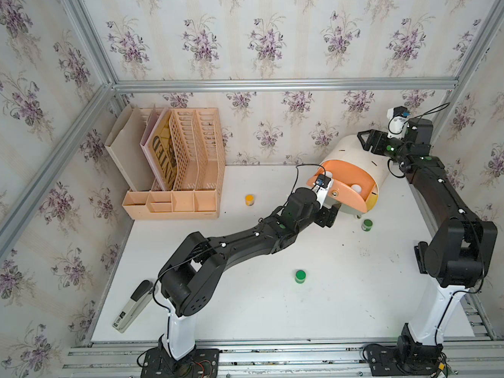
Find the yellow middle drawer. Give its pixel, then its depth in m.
(373, 199), 0.913 m
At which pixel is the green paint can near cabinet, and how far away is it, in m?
(366, 226), 1.002 m
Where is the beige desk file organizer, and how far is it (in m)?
(195, 193), 1.018 m
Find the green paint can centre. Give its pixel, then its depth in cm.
(300, 274), 88.0 cm
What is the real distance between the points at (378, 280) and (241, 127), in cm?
76.2
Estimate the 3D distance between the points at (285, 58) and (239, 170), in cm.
49.8
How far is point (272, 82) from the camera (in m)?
0.987
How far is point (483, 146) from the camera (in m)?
0.885
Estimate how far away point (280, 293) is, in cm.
87.1
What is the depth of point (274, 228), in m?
0.662
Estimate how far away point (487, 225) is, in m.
0.515
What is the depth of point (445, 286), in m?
0.550
